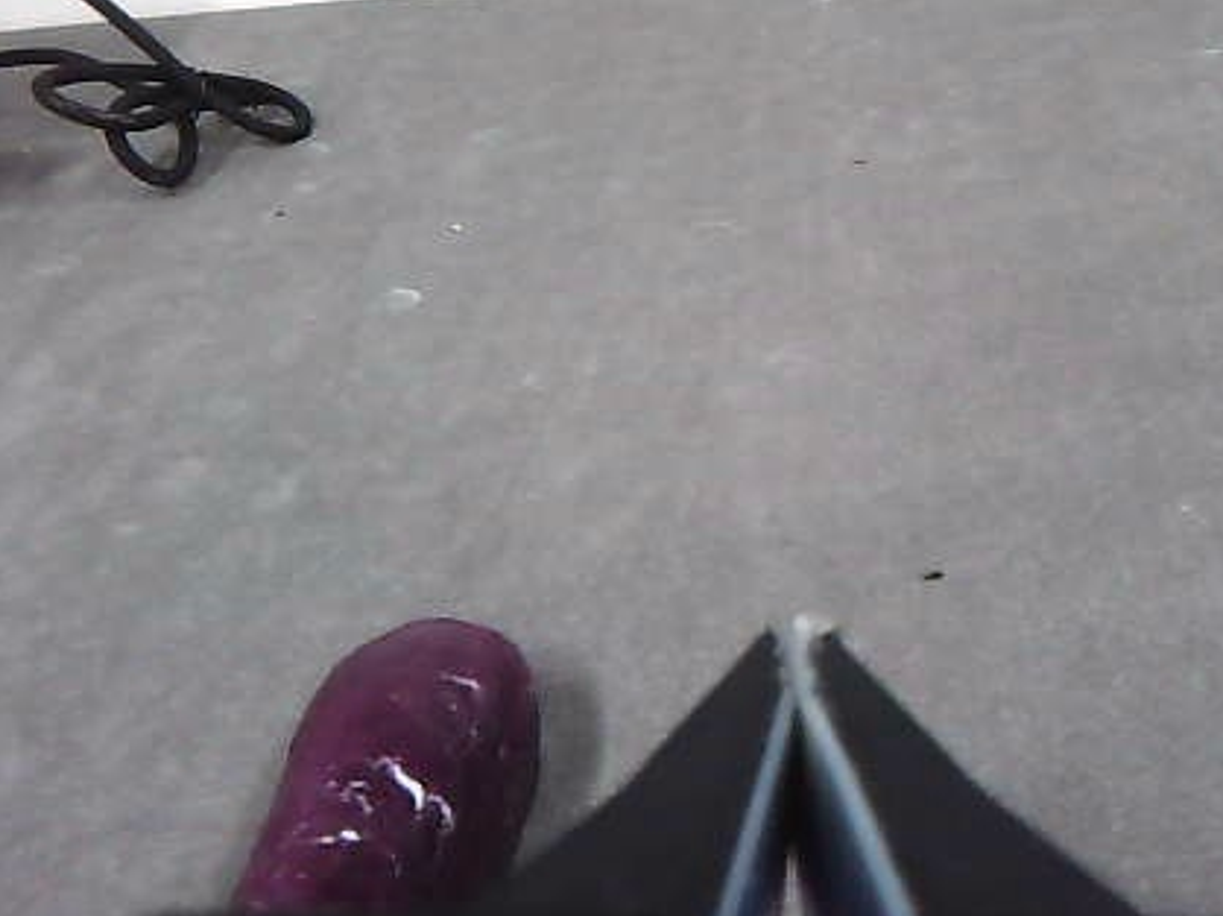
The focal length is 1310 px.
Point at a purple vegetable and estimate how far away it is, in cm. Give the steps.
Position in the image: (411, 774)
Edges: (294, 743), (519, 827)
Apparent size = √((519 - 294)² + (827 - 743)²) = 240 px
Actual size ≈ 4.2 cm
Distance from the camera = focal length × actual size / apparent size = 1310 × 4.2 / 240 = 22.9 cm
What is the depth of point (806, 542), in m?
0.327
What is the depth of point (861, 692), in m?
0.113
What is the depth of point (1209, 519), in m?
0.324
